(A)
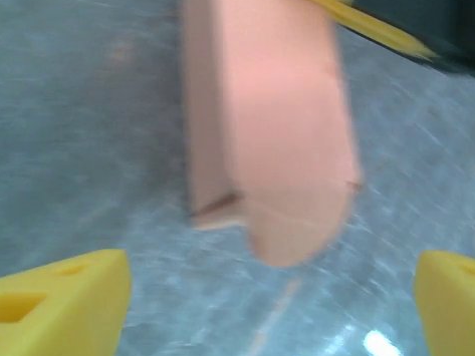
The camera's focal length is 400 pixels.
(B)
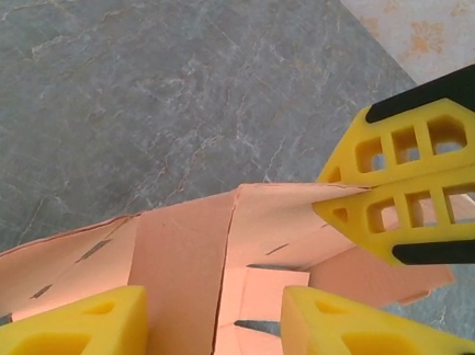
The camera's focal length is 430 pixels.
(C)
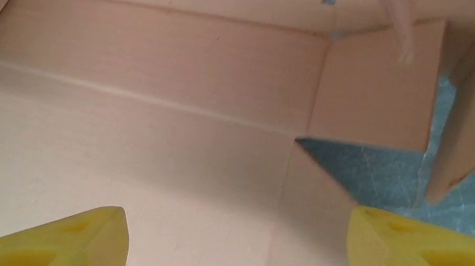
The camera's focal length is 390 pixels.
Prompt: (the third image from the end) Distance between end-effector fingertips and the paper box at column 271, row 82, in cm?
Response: 6.4 centimeters, roughly.

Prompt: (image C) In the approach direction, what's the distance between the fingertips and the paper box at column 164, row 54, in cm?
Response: 7.6 centimeters ahead.

